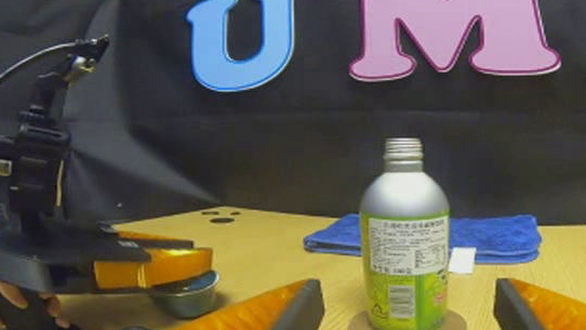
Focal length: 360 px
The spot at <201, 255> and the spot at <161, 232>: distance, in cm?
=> My estimate is 39.0 centimetres.
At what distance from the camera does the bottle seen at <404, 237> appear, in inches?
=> It's roughly 8.8 inches from the lens.
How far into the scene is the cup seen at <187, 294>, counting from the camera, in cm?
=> Roughly 27.3 centimetres.
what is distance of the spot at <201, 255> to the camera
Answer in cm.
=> About 30.5 centimetres from the camera.
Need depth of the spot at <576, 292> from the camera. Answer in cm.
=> The camera is 22.8 centimetres from the spot at <576, 292>.
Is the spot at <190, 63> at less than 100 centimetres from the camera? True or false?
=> true
